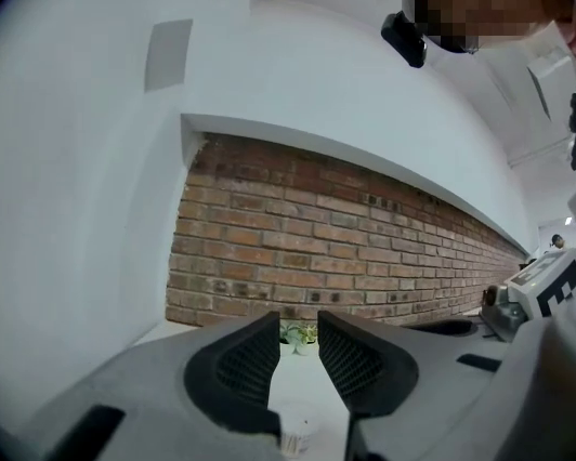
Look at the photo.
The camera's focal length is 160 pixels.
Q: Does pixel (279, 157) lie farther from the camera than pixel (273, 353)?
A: Yes
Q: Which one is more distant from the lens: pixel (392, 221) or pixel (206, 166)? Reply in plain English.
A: Pixel (392, 221).
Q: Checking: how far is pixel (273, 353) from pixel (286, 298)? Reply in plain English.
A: Around 18.1 inches, point to point.
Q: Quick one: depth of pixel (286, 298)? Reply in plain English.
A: About 20.9 inches.
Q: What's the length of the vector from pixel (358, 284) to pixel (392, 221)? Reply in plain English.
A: Roughly 13.0 inches.
